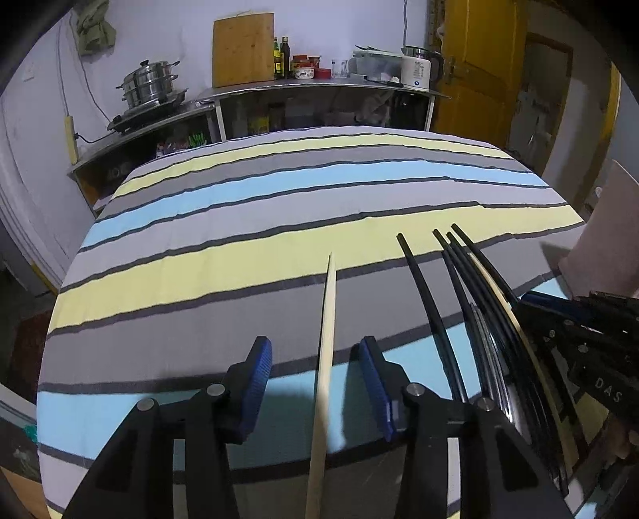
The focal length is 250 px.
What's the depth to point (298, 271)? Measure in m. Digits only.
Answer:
0.157
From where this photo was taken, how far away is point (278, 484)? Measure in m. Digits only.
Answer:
0.081
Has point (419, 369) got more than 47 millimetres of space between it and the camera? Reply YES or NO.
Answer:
YES
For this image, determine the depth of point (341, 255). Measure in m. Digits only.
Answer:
0.165
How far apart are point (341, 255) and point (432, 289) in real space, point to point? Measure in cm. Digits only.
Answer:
6.5
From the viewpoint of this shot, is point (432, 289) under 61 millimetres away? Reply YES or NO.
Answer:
NO
